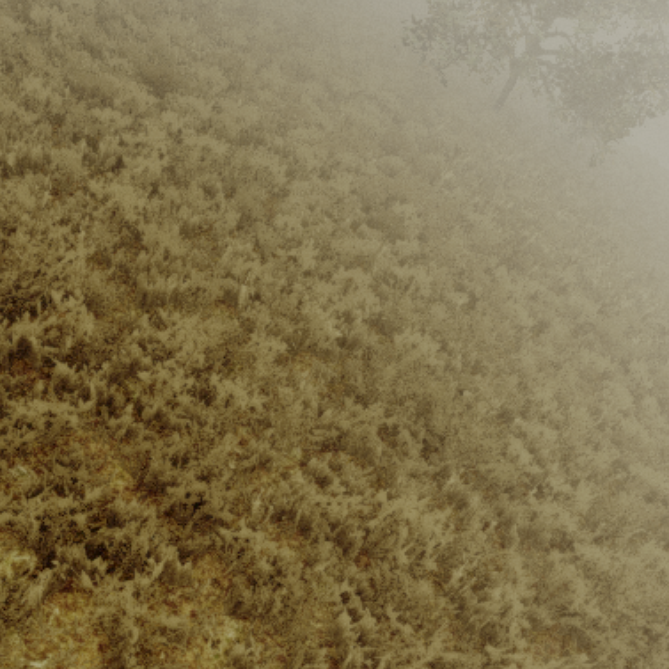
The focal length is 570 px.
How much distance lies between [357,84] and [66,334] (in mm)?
11753

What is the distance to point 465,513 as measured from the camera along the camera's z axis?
19.0ft

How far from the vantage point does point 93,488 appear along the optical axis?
4.08 m

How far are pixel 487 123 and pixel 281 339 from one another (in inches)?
617

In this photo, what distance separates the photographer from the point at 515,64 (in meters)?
19.0

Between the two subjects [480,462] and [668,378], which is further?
[668,378]

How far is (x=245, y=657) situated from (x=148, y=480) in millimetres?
1509

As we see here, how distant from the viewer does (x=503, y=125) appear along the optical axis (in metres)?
20.1

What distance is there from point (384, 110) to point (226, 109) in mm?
6591

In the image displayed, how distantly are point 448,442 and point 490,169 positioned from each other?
35.8ft

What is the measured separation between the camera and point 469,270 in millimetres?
9664

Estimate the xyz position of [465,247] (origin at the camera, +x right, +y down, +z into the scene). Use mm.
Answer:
(2568, -1701, 10941)

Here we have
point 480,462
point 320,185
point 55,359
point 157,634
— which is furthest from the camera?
point 320,185

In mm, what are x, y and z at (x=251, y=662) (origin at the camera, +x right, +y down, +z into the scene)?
(-553, 2202, 3855)

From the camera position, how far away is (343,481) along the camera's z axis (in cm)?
534

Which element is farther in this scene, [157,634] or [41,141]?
[41,141]

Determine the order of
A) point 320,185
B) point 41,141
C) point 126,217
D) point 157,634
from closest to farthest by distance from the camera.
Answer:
point 157,634 → point 126,217 → point 41,141 → point 320,185

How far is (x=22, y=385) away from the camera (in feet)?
15.8

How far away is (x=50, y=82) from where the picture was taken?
8.08 m

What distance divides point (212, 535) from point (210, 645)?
72 centimetres

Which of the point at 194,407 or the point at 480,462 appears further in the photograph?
the point at 480,462

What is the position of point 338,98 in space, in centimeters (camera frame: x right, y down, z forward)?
(11, -601, 1436)

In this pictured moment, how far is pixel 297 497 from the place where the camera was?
4.87 m
